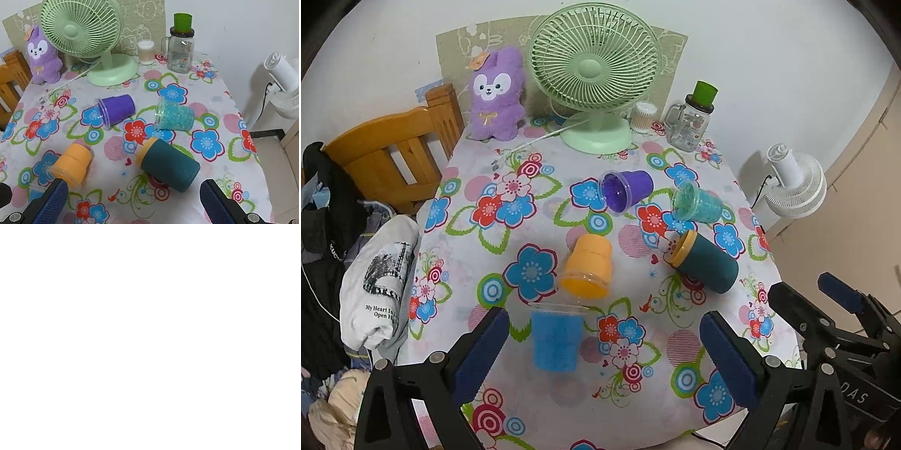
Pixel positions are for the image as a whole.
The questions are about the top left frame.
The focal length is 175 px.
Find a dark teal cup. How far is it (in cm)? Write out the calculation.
Pixel: (170, 164)
Edges: (141, 148), (193, 180)
Apparent size = sqrt((193 - 141)**2 + (180 - 148)**2) = 61 px
Actual size ~ 10.8 cm
Distance = focal length * actual size / apparent size = 175 * 10.8 / 61 = 31.0 cm
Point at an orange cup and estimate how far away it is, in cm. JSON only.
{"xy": [72, 162], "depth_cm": 30.7}
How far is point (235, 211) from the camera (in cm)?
7.3
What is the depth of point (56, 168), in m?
0.29
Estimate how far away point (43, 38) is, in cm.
47.1
